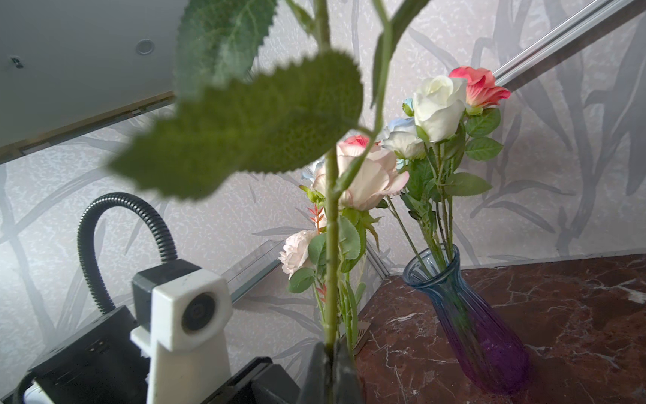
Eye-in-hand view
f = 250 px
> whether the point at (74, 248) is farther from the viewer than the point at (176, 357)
Yes
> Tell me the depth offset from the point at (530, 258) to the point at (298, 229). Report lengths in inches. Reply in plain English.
The offset in depth of the point at (298, 229) relative to the point at (530, 258) is 13.4 inches.
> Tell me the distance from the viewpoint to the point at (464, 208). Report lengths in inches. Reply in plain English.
The depth of the point at (464, 208) is 26.8 inches.
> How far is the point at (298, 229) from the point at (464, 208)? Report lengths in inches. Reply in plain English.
The estimated distance from the point at (464, 208) to the point at (298, 229) is 21.9 inches.
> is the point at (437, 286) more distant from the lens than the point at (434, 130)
Yes
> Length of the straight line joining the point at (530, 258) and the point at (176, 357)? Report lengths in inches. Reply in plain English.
The distance from the point at (530, 258) to the point at (176, 357) is 30.1 inches.
